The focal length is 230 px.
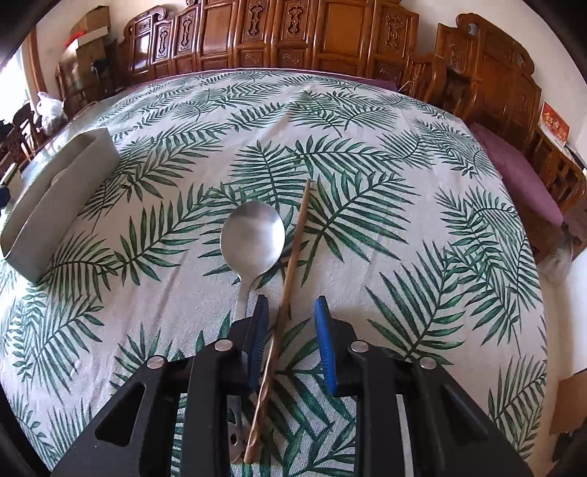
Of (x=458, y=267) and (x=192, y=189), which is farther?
(x=192, y=189)

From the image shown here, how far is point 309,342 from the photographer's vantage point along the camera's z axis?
0.389ft

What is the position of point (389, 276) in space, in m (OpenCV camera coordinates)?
(0.066, 0.019, 0.142)

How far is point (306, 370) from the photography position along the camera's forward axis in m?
0.11

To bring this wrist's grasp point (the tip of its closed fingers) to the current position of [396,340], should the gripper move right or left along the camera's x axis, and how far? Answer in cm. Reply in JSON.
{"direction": "right", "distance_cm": 6.2}

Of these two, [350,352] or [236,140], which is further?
[236,140]

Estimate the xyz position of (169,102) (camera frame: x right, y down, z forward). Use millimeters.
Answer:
(-250, -297, 340)

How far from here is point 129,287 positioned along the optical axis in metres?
0.13

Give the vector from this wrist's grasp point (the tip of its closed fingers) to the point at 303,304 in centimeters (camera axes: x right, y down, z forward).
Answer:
(0.5, -0.3, 0.2)

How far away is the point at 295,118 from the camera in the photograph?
264 mm

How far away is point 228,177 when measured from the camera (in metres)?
0.19

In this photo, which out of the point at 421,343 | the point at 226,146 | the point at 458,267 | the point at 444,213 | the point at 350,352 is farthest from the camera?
the point at 226,146

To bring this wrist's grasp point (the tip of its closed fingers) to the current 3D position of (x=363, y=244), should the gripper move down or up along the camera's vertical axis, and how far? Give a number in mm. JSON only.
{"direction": "up", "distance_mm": 39}

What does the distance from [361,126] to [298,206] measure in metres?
0.18

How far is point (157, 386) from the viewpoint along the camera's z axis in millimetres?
52

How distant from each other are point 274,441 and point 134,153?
0.33m

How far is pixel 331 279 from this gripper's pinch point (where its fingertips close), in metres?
0.03

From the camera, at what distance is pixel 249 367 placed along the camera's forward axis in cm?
7.0

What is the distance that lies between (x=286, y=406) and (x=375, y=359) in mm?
62

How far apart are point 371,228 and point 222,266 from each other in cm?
11.1

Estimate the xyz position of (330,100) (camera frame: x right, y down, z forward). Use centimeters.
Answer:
(6.3, -24.6, 31.5)

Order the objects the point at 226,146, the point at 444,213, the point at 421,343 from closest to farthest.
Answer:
the point at 421,343 < the point at 444,213 < the point at 226,146

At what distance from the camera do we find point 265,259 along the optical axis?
14.1 centimetres

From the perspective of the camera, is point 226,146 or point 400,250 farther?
point 226,146

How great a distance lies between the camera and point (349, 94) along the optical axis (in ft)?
1.13

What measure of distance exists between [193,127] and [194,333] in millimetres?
267

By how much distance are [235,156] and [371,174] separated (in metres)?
0.14
